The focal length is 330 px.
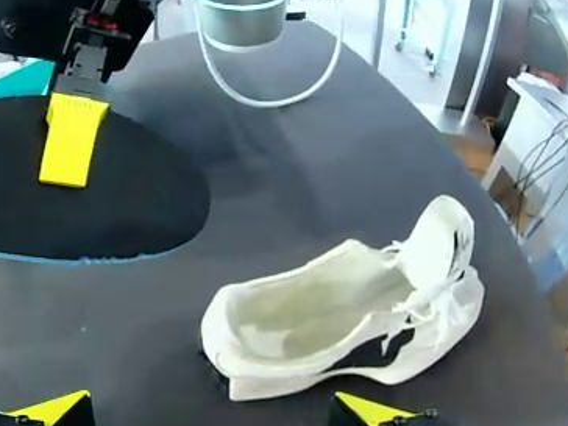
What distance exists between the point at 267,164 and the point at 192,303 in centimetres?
23.0

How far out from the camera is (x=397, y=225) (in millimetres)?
411

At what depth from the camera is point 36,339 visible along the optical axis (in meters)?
0.279

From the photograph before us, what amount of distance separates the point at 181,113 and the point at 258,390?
48.4cm

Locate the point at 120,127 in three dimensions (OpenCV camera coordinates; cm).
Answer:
(-8.0, -4.7, 15.0)

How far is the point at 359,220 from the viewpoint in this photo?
412 millimetres

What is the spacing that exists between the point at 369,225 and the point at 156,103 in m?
0.454

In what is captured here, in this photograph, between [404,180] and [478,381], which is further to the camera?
[404,180]

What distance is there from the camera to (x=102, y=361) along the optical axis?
27.5 centimetres

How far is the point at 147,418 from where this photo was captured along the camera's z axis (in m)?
0.243

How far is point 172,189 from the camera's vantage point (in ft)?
0.514

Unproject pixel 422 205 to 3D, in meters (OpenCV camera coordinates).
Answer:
(0.195, -0.017, 0.438)

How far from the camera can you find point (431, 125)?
575 millimetres

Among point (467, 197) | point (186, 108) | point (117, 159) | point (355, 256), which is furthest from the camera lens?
point (186, 108)

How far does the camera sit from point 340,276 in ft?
0.867

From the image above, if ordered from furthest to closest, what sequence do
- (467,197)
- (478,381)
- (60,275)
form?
(467,197) > (60,275) > (478,381)

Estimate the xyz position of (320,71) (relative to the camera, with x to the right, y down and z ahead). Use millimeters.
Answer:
(93, -315, 686)

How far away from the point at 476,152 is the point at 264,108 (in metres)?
1.804

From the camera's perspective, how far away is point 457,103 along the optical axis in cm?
195.2

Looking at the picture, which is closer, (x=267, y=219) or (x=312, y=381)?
(x=312, y=381)

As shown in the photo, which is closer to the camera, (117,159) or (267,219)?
(117,159)

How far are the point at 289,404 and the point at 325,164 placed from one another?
12.83 inches
